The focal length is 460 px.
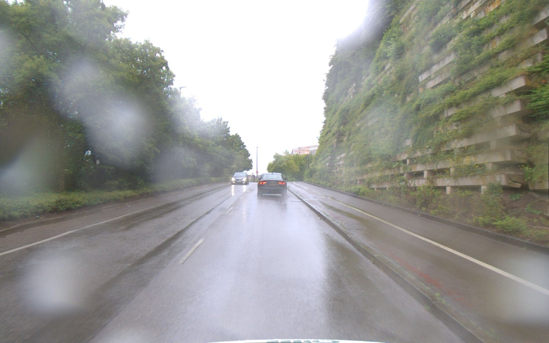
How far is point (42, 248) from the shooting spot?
8.81 metres

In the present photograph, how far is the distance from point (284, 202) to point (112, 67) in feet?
38.0

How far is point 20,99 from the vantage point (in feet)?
50.6

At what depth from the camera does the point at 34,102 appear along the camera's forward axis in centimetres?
1816

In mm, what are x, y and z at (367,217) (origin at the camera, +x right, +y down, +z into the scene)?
(2598, 1390, 13641)

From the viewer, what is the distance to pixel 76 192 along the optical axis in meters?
17.1

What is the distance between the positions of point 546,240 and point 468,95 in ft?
22.7

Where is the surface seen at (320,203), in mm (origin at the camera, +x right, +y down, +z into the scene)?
(1772, 1414, 19717)

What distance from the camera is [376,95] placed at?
2892 cm

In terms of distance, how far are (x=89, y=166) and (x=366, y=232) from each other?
513 inches

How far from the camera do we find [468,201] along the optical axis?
13099 millimetres

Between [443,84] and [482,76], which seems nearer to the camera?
[482,76]

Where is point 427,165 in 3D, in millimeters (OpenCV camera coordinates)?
(5520, -133, 17132)

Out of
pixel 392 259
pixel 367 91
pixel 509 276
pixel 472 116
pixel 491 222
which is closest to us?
pixel 509 276

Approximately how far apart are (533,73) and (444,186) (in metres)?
5.23

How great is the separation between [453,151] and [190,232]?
867cm

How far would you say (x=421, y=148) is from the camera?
58.6 ft

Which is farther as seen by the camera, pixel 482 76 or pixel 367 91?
pixel 367 91

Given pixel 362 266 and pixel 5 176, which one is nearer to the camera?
pixel 362 266

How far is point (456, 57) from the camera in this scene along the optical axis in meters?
16.7

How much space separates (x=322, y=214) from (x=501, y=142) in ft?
19.7

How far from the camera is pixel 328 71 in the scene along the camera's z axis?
65745 millimetres

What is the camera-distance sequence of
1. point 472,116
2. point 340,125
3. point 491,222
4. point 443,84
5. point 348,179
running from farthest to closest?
point 340,125, point 348,179, point 443,84, point 472,116, point 491,222
